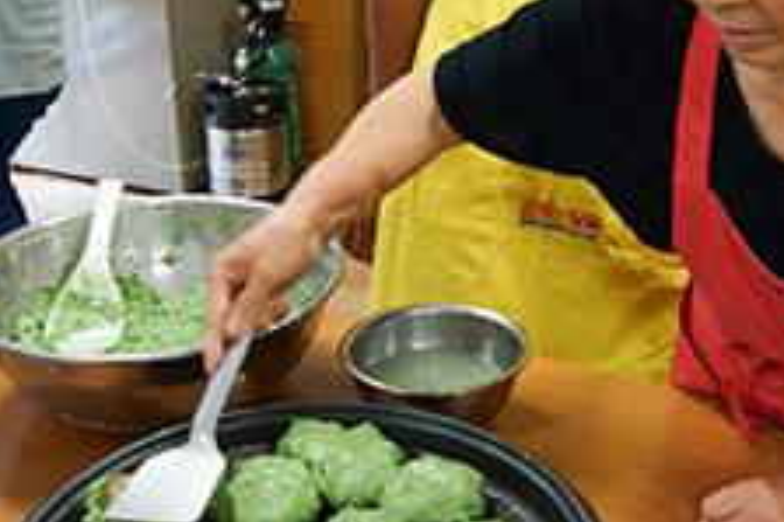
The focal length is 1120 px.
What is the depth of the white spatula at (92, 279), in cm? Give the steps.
Edge pixels: (102, 179), (102, 353)
Actual size ≈ 23.7 cm
Size in the image = 353 - 179 = 174 px
Depth = focal length × actual size / size in the image = 1120 × 23.7 / 174 = 152.6 cm
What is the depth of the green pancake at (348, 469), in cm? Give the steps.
Edge pixels: (277, 452), (404, 453)
Actual size ≈ 13.2 cm
Size in the image = √((404 - 277)² + (453 - 452)²) = 127 px
Depth = focal length × actual size / size in the image = 1120 × 13.2 / 127 = 116.4 cm
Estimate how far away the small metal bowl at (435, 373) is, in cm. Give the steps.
Edge pixels: (344, 338), (521, 376)
Actual size ≈ 23.7 cm
Size in the image = √((521 - 344)² + (376 - 338)²) = 181 px
Depth = focal length × actual size / size in the image = 1120 × 23.7 / 181 = 146.7 cm
